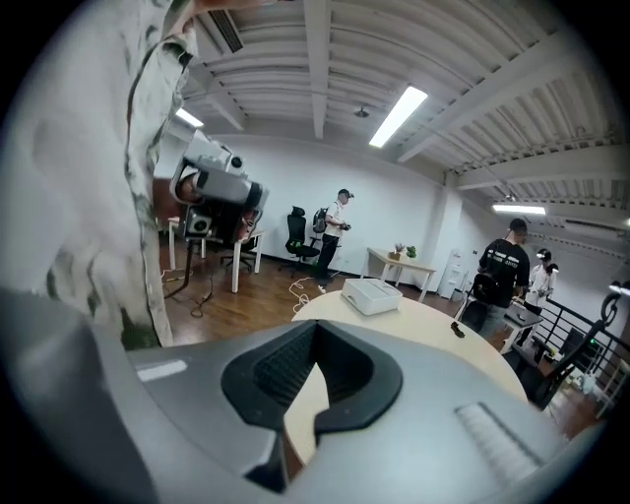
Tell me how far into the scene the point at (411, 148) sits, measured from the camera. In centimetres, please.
203 centimetres.

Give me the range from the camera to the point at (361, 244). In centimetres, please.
306 centimetres.

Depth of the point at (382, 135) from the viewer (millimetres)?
1572 millimetres.

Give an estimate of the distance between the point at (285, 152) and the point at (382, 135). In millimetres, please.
1955 millimetres.

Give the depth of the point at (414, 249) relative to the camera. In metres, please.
2.27 metres.

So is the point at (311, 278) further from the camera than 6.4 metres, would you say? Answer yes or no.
No.

